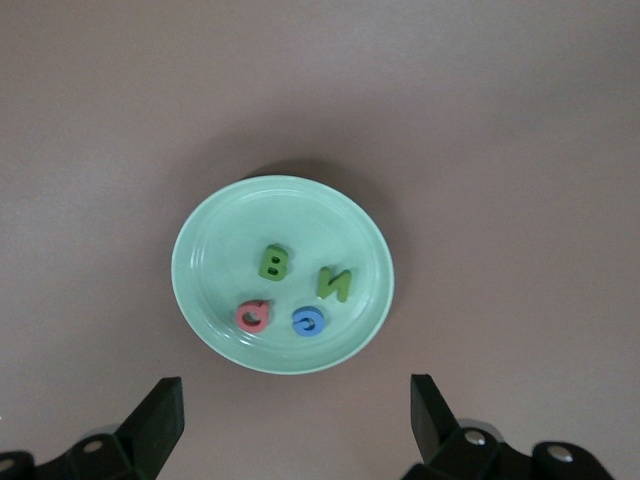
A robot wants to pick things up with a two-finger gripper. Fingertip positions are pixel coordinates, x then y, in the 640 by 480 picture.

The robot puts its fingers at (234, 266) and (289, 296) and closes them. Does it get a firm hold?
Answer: No

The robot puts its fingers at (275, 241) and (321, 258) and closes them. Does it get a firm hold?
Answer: No

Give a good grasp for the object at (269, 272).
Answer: [[252, 255], [299, 268]]

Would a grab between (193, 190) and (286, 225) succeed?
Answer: No

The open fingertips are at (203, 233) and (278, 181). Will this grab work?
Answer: No

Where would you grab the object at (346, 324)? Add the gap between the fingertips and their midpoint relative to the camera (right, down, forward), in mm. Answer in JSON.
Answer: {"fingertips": [[216, 162], [261, 250]], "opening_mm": 87, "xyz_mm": [-73, -30, 342]}

